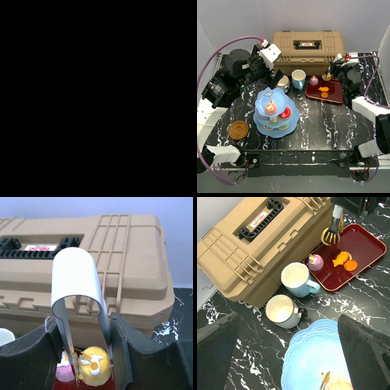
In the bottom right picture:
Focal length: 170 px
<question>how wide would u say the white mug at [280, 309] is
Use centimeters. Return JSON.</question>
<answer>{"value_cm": 11.3}</answer>
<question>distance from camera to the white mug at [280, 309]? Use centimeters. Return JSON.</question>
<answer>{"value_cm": 49.9}</answer>
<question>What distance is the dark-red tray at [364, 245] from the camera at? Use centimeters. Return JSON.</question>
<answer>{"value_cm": 59.2}</answer>
